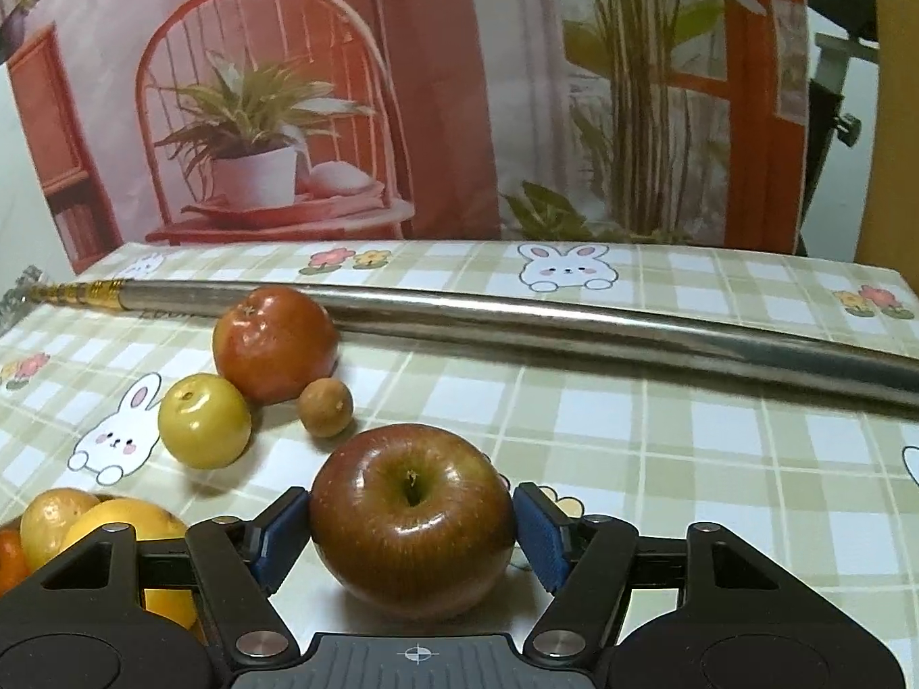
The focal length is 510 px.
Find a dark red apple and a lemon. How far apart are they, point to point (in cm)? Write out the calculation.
Dark red apple: pixel (412, 521), depth: about 12.1 cm
Lemon: pixel (57, 517), depth: about 16.5 cm
Offset across the image: about 15.0 cm
Depth offset = 16.5 - 12.1 = 4.4 cm
Straight-line distance = sqrt(offset across the image^2 + depth offset^2) = sqrt(15.0^2 + 4.4^2) = 15.6 cm
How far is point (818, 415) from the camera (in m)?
0.20
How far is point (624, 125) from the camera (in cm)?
50.6
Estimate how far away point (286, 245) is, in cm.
51.0
